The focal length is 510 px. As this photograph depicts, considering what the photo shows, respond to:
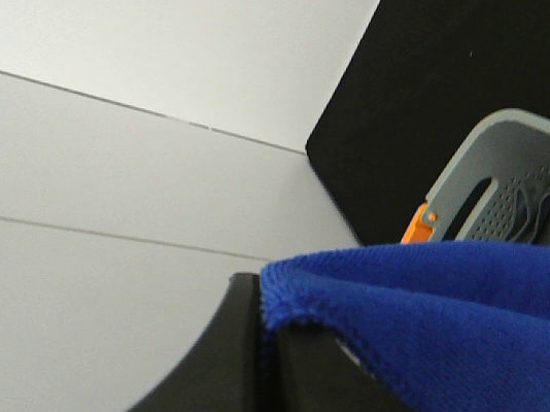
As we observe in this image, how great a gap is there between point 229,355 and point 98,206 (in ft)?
2.144

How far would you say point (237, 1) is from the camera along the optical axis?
896 mm

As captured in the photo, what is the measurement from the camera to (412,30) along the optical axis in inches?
33.86

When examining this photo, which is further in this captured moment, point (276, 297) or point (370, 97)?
point (370, 97)

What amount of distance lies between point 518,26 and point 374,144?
0.297 m

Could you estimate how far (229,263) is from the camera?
710 mm

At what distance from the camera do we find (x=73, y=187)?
2.303 ft

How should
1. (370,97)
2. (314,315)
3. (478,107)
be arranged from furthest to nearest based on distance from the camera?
(370,97) → (478,107) → (314,315)

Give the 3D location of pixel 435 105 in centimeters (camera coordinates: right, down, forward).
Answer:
(24.3, -15.3, 77.6)

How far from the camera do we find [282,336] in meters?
0.090

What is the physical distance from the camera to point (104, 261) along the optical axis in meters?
0.614

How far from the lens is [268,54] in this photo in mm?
972

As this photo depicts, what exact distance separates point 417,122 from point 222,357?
775 millimetres

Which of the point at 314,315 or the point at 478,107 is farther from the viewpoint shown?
the point at 478,107

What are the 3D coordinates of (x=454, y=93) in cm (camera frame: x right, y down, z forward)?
(26.2, -16.5, 74.6)

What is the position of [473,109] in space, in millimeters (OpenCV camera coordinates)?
(273, -133, 707)

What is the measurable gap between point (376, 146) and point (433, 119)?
132 mm

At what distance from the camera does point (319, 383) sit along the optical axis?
0.247 ft

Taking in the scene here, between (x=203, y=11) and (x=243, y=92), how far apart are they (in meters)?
0.177

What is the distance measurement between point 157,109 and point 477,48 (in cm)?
57.3

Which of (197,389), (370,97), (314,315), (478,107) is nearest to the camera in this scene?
(197,389)

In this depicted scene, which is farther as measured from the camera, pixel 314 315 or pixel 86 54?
pixel 86 54

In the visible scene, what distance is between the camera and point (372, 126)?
90.9 cm
